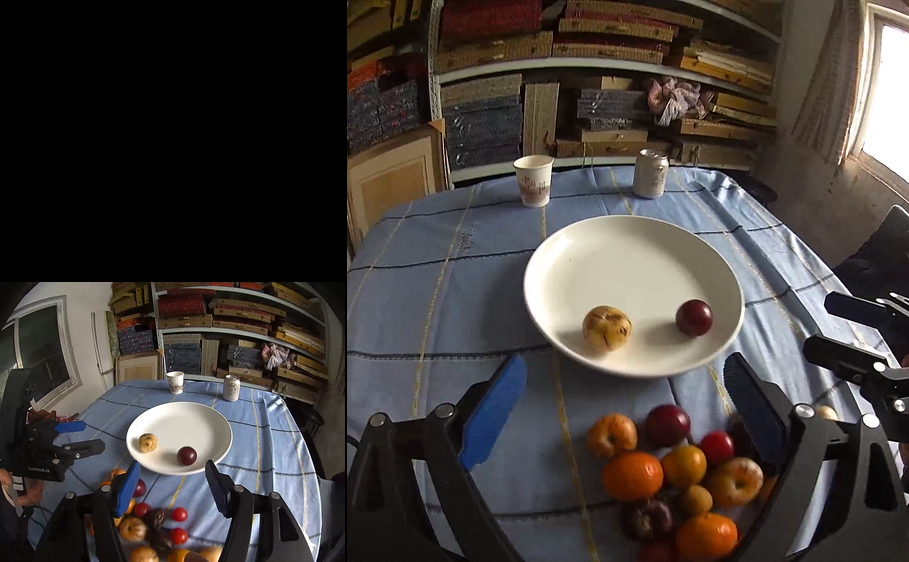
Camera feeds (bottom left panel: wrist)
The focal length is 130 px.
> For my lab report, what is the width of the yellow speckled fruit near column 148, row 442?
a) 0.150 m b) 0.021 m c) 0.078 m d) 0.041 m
d) 0.041 m
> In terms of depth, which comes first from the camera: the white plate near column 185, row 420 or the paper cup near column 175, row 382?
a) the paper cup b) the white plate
b) the white plate
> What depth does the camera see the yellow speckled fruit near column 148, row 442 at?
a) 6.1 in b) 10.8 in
b) 10.8 in
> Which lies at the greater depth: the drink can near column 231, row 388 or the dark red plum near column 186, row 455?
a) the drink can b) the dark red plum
a) the drink can
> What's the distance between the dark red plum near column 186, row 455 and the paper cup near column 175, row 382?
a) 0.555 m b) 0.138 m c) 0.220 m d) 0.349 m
d) 0.349 m
